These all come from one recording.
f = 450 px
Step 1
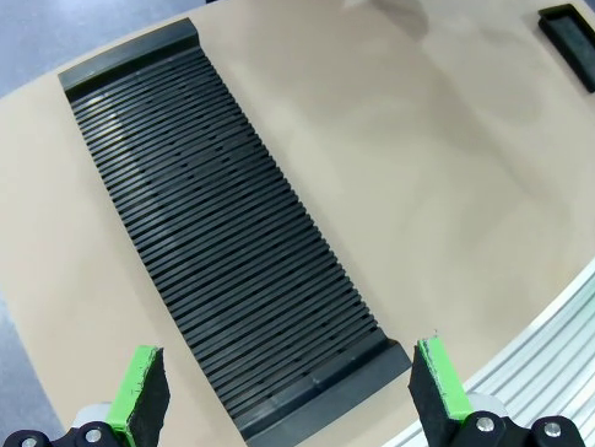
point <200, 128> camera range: 48.9 cm
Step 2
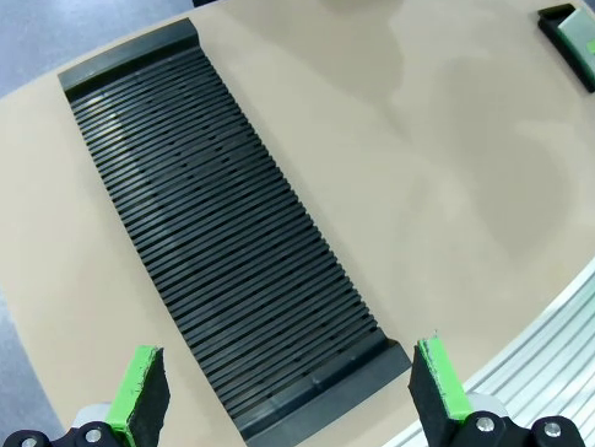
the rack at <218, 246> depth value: 45.0 cm
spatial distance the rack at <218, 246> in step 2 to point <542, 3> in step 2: 79.6 cm
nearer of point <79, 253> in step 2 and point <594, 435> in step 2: point <79, 253> in step 2
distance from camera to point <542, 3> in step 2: 72.9 cm
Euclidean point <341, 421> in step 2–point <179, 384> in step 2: 17.2 cm
